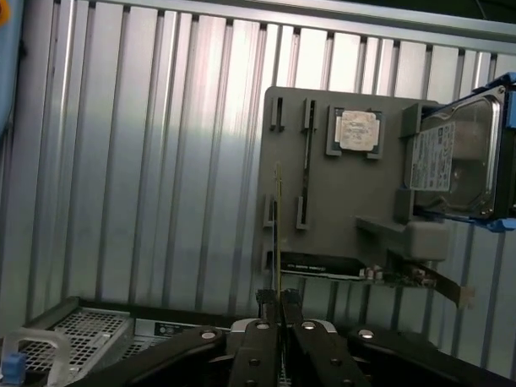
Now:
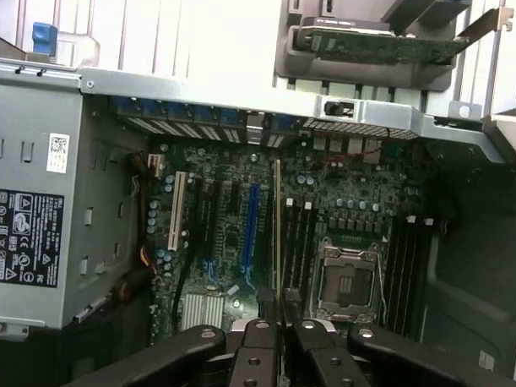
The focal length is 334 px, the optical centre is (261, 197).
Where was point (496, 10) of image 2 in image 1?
[459, 289]
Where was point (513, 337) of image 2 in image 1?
out of view
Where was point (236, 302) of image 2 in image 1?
out of view
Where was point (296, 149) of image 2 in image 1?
hidden
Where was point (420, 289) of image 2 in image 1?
out of view
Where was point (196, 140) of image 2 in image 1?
hidden
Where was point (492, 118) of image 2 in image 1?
out of view
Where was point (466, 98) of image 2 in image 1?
hidden
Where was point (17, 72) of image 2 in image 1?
out of view
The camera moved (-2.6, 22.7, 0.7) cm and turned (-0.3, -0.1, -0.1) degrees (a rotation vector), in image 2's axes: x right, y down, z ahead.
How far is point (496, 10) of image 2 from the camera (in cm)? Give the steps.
Same point in image 1: (459, 289)
Lens distortion: small
Without the rotation = (459, 289) rotated by (0.3, 0.1, 0.1) degrees = (459, 288)
Disparity in y = 288 - 10 = 278 px
Pixels from centre = 288 - 197 = 91 px
Depth = (focal length × move down - pixels from centre × move ahead) / disparity = (334 × 22.7 - 91 × 0.7) / 278 = (7581.8 - 63.7) / 278 = 7518.1 / 278 = 27.0 cm
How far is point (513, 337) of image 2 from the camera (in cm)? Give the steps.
Same point in image 1: out of view, so can't triangulate
Depth by eye ≈ 25.3 cm
